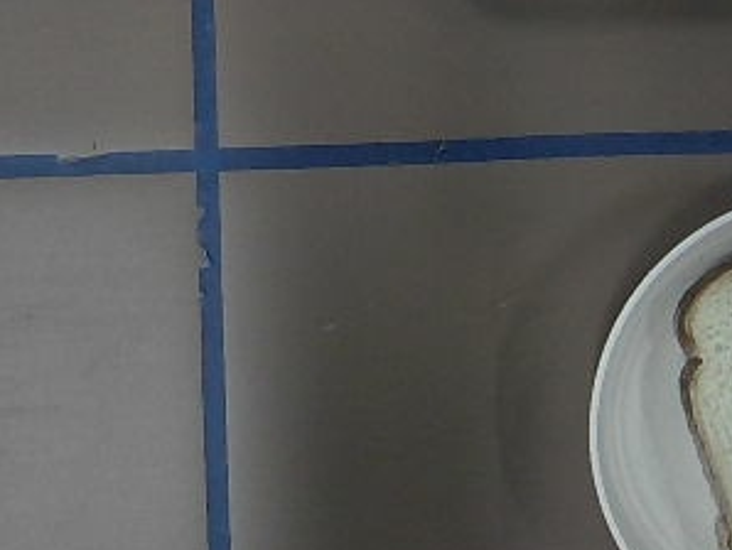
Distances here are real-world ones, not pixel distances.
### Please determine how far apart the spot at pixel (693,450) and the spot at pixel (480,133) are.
~6.5 in

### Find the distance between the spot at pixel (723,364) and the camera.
~19.5 in

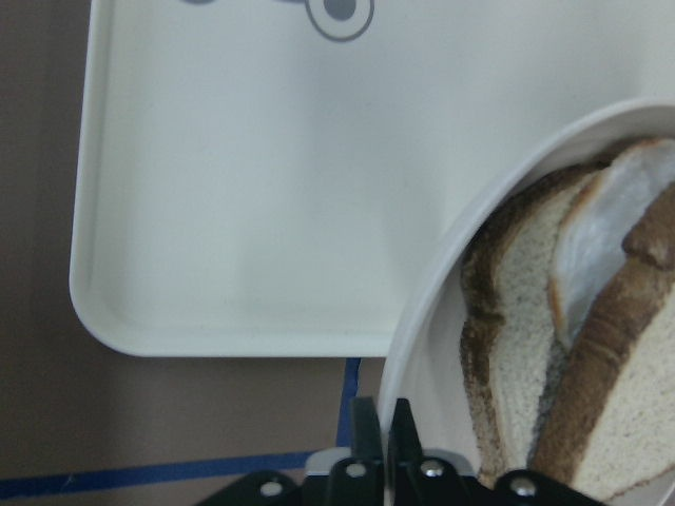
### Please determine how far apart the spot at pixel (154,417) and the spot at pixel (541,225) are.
~7.8 in

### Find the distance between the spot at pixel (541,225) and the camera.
~5.9 in

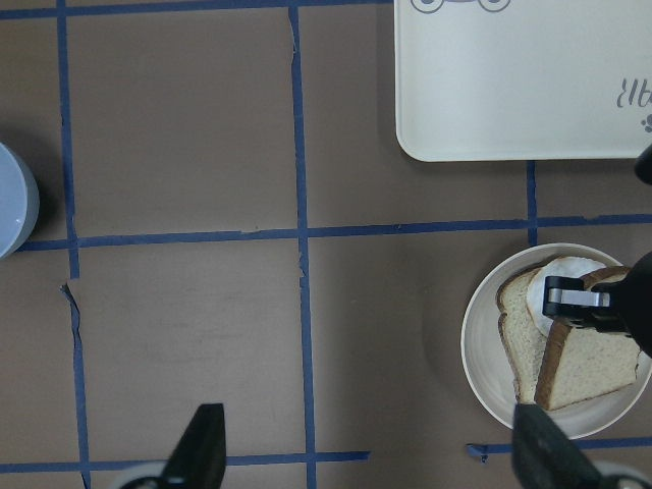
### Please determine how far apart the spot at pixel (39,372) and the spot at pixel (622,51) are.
~27.7 in

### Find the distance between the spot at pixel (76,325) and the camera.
~19.7 in

